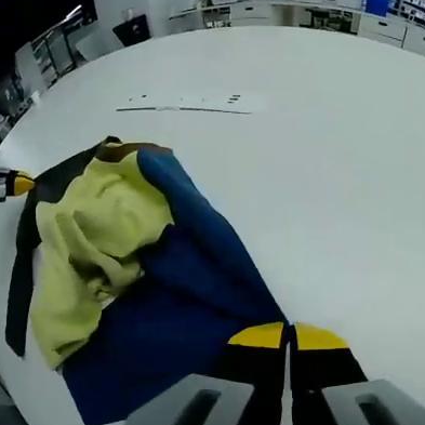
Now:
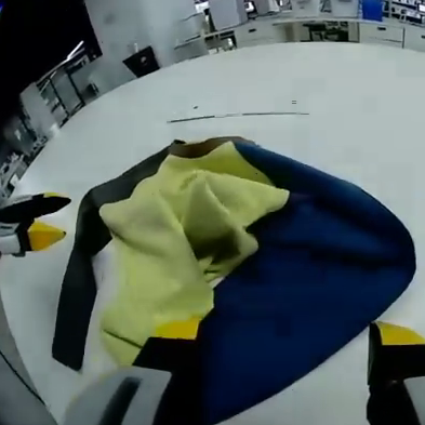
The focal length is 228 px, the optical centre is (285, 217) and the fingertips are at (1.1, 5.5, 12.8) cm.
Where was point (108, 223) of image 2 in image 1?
[38, 226]
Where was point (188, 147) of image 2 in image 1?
[109, 150]
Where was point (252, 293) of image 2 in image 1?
[128, 321]
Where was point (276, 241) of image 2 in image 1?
[152, 274]
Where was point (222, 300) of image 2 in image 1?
[107, 322]
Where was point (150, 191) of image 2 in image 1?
[75, 194]
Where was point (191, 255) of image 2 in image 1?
[77, 278]
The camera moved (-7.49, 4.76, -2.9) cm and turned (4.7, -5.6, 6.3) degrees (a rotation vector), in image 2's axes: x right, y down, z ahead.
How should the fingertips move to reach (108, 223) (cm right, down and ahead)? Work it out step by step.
Same point in image 1: (38, 226)
Lens distortion: too large to triangulate
Estimated depth ≈ 19.8 cm
Right of the camera ≈ -19.8 cm
Down from the camera ≈ 0.7 cm
From the fingertips = (right, down, depth) - fingertips = (-19.8, 0.7, 19.8) - (1.1, 5.5, 12.8) = (-20.9, -4.8, 7.0) cm
Is that point where the fingertips would close? no
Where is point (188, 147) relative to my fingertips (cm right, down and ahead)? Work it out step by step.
Same point in image 1: (109, 150)
Lens distortion: too large to triangulate
Estimated depth ≈ 25.7 cm
Right of the camera ≈ -12.1 cm
Down from the camera ≈ -8.7 cm
From the fingertips = (right, down, depth) - fingertips = (-12.1, -8.7, 25.7) - (1.1, 5.5, 12.8) = (-13.2, -14.2, 12.9) cm
Is that point where the fingertips would close? no
